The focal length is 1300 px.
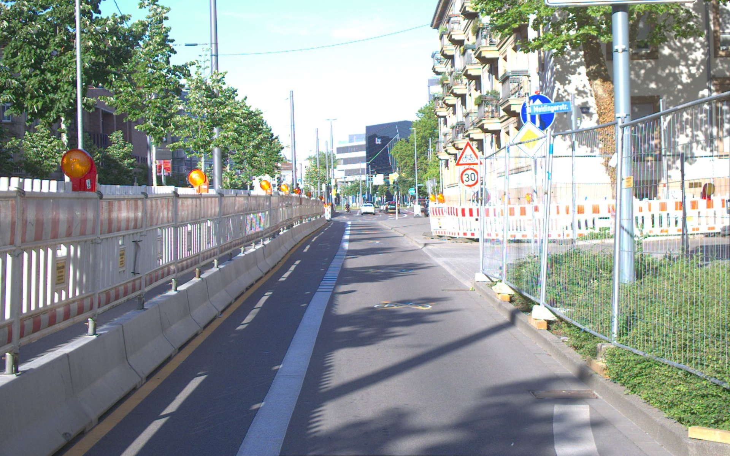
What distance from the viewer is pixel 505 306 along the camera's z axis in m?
17.9

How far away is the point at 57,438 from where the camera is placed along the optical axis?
767 centimetres

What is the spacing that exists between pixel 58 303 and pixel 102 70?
577 inches

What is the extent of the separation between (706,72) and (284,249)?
17.7 meters

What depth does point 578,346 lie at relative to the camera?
483 inches

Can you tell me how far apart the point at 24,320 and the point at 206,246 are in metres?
8.36

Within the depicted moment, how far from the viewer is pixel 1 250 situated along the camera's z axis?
6952 millimetres

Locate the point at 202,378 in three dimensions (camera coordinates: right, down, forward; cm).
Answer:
(-136, 132, 1112)

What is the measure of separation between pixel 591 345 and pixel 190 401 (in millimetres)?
3979

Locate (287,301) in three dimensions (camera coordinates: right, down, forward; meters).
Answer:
(-1.08, 1.12, 18.76)

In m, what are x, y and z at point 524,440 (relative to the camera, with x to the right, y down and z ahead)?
(1.02, 1.36, 8.23)

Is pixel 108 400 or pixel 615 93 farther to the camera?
pixel 615 93

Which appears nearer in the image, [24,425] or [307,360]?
[24,425]

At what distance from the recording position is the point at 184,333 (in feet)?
42.9

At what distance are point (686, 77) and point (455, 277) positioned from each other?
63.5ft

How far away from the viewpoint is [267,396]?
10.3 metres

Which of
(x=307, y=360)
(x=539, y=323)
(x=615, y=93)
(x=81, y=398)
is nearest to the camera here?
(x=81, y=398)

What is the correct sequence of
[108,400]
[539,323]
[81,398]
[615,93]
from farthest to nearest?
1. [615,93]
2. [539,323]
3. [108,400]
4. [81,398]

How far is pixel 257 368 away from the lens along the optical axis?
11791mm

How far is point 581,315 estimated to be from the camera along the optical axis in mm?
13612

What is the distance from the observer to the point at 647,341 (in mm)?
10075

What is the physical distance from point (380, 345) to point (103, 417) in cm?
517

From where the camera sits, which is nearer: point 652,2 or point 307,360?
point 307,360
